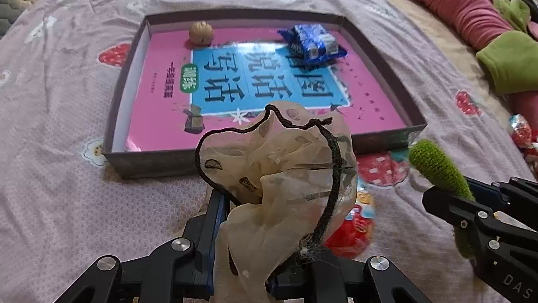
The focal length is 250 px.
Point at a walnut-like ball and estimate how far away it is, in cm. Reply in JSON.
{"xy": [201, 32], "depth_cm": 28.2}
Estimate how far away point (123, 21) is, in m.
0.333
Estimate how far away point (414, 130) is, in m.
0.204
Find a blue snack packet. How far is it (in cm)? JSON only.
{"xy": [309, 40], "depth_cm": 28.3}
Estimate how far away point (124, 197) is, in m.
0.174
